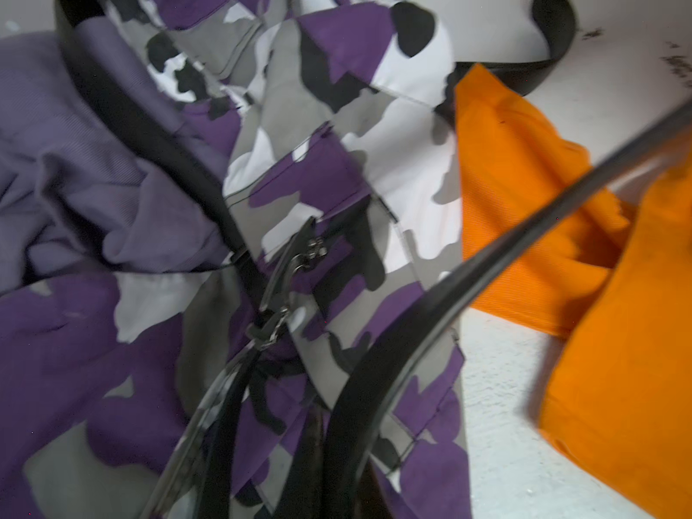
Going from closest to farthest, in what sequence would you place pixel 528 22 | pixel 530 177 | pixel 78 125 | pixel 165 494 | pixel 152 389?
pixel 165 494 → pixel 152 389 → pixel 78 125 → pixel 530 177 → pixel 528 22

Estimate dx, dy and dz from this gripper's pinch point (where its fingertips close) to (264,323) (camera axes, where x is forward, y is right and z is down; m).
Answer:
(0.074, -0.042, -0.013)

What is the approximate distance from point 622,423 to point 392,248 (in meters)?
0.187

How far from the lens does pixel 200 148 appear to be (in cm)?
24.2

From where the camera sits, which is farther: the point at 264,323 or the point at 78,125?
the point at 78,125

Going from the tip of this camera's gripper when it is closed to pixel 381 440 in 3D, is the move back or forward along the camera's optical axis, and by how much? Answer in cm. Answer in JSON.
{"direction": "forward", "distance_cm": 7.7}

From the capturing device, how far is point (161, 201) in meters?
0.205

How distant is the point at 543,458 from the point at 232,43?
0.409 m

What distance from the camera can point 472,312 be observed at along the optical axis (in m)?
0.242

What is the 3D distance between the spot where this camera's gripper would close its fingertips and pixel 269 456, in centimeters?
13.6

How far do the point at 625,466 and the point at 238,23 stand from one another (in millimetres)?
448

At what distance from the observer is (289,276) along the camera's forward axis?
7.28 inches

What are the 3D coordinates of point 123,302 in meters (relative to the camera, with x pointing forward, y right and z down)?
(0.172, -0.137, 0.025)

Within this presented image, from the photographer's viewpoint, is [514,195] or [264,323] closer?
[264,323]

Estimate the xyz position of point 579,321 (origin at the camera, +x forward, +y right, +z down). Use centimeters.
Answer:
(22.5, 17.0, 4.2)

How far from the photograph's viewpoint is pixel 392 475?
6.60 inches

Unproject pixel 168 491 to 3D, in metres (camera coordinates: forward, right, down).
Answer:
(0.141, -0.088, 0.107)

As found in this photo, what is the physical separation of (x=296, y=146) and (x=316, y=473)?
0.206 m

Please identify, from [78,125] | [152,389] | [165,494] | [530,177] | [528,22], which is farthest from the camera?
[528,22]

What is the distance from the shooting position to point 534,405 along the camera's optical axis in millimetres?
220

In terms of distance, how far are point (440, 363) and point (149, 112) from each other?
296 mm

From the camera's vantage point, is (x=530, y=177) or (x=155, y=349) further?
(x=530, y=177)

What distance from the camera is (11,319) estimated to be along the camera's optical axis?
6.05 inches

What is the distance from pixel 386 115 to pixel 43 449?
0.271 m

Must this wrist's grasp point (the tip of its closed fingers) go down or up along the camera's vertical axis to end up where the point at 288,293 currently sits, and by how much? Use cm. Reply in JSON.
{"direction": "up", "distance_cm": 2.8}

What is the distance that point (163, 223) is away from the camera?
19.9cm

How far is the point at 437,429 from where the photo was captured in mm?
188
